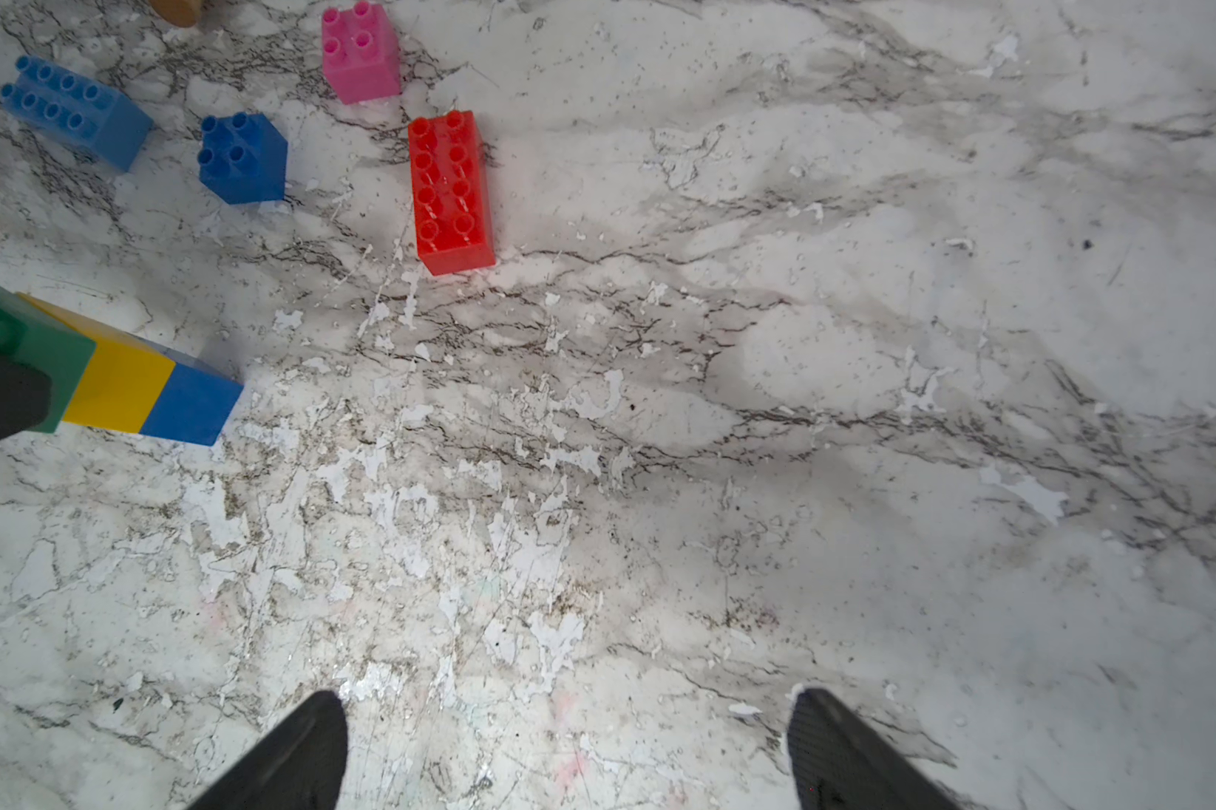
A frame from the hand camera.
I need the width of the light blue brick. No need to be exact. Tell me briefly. About 0.03 metres across.
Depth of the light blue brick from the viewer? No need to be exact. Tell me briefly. Roughly 0.25 metres.
